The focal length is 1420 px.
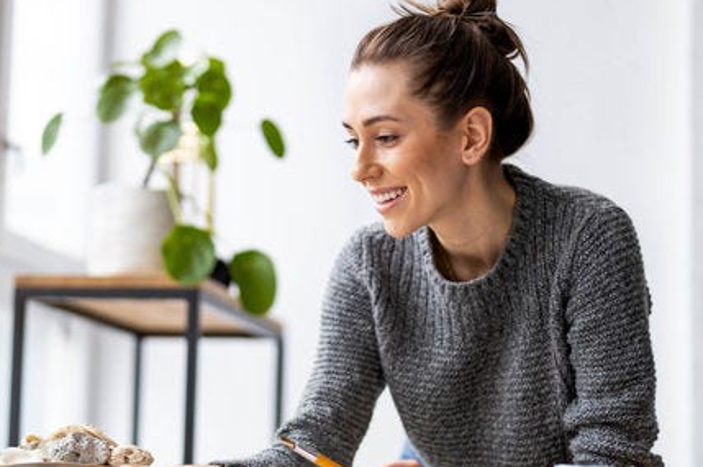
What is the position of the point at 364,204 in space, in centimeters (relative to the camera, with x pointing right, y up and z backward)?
(3, 8, -364)

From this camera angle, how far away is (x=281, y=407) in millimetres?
3250

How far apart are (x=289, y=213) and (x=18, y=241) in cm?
77

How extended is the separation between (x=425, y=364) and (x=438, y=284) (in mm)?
109

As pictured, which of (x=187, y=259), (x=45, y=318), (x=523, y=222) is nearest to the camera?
(x=523, y=222)

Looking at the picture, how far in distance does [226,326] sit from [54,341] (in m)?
0.54

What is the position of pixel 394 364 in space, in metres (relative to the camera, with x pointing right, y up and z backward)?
(0.06, -0.17, -1.90)

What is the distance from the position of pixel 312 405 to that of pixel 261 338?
164cm

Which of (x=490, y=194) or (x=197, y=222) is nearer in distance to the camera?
(x=490, y=194)

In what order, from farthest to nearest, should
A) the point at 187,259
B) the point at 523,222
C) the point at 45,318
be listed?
the point at 45,318 > the point at 187,259 > the point at 523,222

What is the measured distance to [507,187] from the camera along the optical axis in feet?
6.29

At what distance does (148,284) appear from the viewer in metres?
2.66

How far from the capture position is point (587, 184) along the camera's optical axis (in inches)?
142

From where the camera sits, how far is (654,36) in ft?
11.9

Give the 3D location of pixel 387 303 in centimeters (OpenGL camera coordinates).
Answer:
(5, -9, -190)

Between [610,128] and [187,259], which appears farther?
[610,128]

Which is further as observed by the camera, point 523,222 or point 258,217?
point 258,217

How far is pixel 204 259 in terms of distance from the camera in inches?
102

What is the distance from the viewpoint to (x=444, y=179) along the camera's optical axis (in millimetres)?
1859

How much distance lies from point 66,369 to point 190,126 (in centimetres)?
74

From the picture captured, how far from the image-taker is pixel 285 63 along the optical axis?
3.72m

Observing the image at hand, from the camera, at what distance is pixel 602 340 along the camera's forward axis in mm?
1653

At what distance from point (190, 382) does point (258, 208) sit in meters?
1.06
